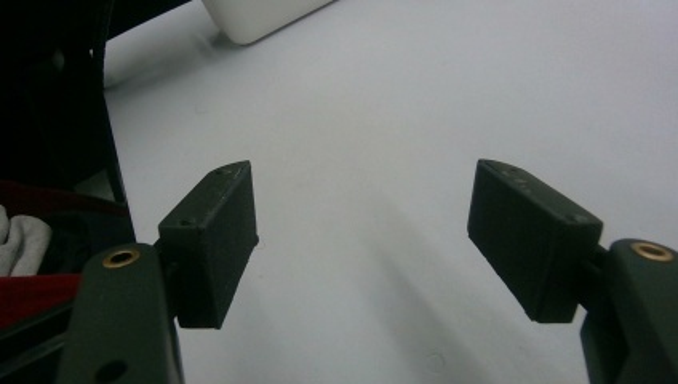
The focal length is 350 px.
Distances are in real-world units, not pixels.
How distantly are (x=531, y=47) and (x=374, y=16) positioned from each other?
0.152 m

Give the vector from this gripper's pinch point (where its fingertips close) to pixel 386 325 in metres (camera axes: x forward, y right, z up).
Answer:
(0.036, 0.012, -0.051)

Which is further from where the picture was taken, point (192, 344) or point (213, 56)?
point (213, 56)

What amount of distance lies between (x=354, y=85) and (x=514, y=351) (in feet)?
0.681

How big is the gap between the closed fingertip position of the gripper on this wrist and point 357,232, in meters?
0.072

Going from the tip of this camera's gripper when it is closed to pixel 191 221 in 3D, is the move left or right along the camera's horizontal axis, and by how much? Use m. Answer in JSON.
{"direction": "left", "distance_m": 0.040}

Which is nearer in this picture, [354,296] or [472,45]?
[354,296]

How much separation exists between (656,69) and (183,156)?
0.316m

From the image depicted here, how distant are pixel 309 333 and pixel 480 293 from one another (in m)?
0.076

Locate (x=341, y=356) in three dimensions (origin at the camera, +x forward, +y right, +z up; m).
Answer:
(0.145, 0.001, -0.069)

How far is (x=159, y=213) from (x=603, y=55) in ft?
1.012

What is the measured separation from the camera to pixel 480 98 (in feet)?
0.739

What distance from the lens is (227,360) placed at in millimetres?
155

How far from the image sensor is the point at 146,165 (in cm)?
27.0

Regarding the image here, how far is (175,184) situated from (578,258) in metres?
0.240

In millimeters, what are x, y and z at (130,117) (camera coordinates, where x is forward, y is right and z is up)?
(329, -198, 70)

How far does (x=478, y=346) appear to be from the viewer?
0.442ft

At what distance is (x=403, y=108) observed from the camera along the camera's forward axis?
0.781ft

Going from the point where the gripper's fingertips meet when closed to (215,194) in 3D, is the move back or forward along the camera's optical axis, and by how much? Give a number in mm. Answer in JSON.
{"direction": "back", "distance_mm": 28}

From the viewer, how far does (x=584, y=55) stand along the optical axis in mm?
228

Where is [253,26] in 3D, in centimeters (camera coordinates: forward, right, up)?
(34.7, -8.5, 16.6)

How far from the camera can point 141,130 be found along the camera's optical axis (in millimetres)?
307

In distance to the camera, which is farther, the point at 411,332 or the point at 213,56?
the point at 213,56

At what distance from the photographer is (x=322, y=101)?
26.6cm

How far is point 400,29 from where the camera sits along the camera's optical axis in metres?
0.309

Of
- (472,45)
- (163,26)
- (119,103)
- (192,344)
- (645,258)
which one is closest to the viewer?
(645,258)

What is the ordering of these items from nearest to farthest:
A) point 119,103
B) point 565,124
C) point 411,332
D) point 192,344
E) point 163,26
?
point 411,332, point 192,344, point 565,124, point 119,103, point 163,26
